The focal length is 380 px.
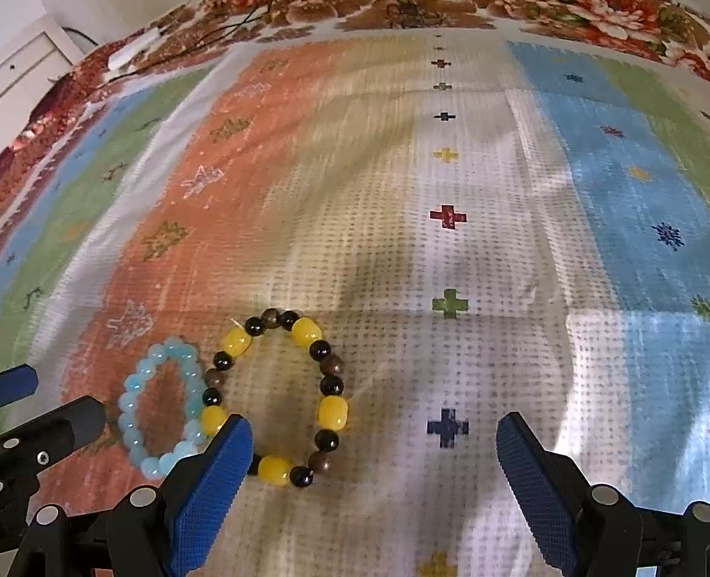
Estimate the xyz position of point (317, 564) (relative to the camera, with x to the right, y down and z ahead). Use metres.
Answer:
(-0.016, 0.104, 0.115)

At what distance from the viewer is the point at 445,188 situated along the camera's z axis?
21.4 cm

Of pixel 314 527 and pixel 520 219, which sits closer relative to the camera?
pixel 314 527

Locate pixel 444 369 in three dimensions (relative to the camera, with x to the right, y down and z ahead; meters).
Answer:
(0.037, 0.033, 0.151)

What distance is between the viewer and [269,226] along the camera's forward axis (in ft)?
0.73

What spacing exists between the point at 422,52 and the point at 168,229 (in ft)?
1.04

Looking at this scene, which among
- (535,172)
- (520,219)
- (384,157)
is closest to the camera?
(520,219)

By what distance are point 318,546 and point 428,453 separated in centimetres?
5.8

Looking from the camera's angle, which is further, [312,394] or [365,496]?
[312,394]

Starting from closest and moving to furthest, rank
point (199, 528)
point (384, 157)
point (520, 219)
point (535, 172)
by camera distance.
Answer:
point (199, 528) → point (520, 219) → point (535, 172) → point (384, 157)

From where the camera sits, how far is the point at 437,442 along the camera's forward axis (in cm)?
13.4

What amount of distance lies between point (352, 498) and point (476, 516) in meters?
0.05

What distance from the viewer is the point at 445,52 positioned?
1.134 feet

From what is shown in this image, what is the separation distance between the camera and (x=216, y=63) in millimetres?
451

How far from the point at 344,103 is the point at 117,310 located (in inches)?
9.45

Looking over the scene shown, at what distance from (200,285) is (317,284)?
7.4 cm

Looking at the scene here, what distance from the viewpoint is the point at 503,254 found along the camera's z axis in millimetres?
179

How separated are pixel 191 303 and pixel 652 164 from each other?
333 millimetres

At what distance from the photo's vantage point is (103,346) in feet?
0.65

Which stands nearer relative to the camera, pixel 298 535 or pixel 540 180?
pixel 298 535

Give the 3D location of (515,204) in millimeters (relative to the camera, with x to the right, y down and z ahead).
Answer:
(91, -50, 198)

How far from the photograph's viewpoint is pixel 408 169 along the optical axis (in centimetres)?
22.9

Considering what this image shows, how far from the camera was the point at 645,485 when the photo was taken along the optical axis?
0.10m
